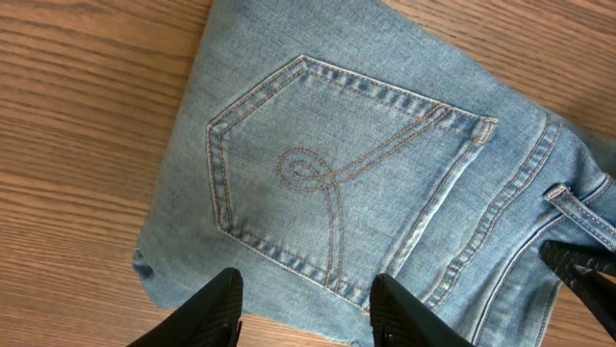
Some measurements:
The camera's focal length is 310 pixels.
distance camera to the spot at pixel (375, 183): 8 in
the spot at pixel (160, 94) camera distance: 8 in
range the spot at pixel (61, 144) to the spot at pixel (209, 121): 5 in
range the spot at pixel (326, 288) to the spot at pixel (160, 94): 7 in
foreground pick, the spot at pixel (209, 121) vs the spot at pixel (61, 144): the spot at pixel (209, 121)
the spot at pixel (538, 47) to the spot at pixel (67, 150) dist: 13 in
